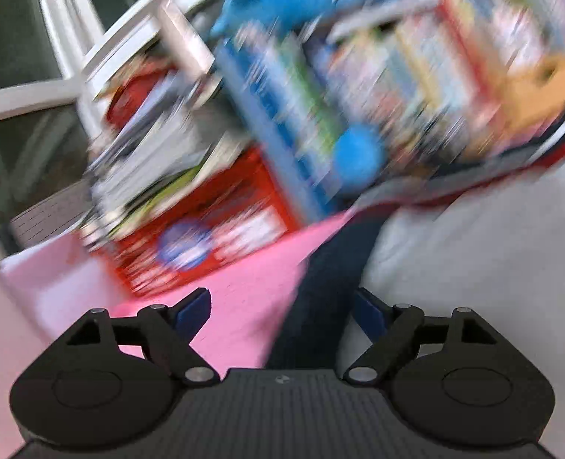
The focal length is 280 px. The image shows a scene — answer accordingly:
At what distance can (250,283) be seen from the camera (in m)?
0.327

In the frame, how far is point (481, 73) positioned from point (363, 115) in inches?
7.86

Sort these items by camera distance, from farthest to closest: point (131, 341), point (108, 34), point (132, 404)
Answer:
point (108, 34) → point (131, 341) → point (132, 404)

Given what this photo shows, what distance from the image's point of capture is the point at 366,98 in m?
0.339

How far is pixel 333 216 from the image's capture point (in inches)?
14.65

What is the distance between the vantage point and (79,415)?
0.119ft

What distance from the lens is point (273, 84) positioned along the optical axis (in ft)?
1.057

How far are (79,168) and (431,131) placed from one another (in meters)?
0.693

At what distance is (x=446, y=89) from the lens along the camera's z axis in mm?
320

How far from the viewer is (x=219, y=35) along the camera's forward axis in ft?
1.241

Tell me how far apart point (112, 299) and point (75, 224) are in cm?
16.0

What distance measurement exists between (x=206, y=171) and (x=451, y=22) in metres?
0.393

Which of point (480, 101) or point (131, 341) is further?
point (480, 101)

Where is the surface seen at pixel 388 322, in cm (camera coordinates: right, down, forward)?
(4.4, 3.9, 10.5)

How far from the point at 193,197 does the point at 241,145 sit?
0.347 ft

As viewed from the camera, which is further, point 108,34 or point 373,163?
point 108,34

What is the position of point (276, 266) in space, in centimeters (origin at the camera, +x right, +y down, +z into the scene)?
(-0.8, 4.5, 33.1)

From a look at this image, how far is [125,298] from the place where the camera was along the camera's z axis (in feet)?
1.523

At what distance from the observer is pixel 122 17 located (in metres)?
0.433

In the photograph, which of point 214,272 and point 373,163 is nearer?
point 373,163

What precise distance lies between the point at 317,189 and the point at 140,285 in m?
0.357

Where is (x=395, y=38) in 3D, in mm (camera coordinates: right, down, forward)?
(163, -274, 308)

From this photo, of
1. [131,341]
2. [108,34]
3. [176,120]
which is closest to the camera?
[131,341]
